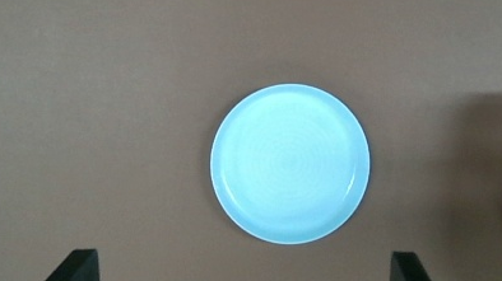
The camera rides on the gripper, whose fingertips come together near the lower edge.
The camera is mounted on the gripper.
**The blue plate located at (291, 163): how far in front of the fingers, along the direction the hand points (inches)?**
16.5 in ahead.

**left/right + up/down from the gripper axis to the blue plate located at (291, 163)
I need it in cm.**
Move the gripper 2.8 cm right and 5.8 cm down.

